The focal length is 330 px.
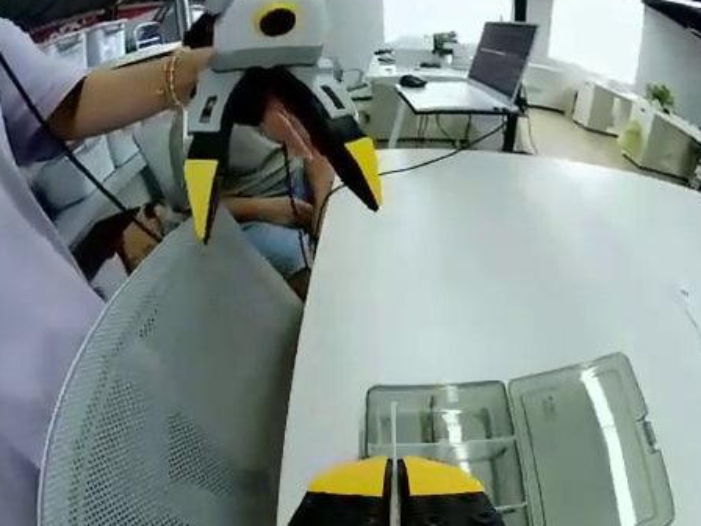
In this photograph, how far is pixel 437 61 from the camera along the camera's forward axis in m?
2.29

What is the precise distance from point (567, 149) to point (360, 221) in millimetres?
3306

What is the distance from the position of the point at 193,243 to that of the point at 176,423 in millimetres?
164

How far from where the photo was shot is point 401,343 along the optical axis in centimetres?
33.8

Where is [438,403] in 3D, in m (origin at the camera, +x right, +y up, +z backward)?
(0.075, -0.118, -0.255)

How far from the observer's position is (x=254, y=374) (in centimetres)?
31.4

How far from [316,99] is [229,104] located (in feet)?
0.20

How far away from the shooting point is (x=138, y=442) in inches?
7.41

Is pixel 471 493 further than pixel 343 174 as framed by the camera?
No

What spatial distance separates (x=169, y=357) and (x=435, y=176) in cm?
56.4

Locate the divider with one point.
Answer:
[395,432]

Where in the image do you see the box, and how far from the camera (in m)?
(445, 428), 0.242 m

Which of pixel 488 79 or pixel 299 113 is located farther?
pixel 488 79

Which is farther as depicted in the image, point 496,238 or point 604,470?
point 496,238

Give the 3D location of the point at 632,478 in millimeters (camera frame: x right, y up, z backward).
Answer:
(208, -152, -135)

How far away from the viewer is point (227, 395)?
0.921 ft

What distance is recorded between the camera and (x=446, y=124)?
8.622 ft

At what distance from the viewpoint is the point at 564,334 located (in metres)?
0.32

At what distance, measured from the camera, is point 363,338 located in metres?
0.35
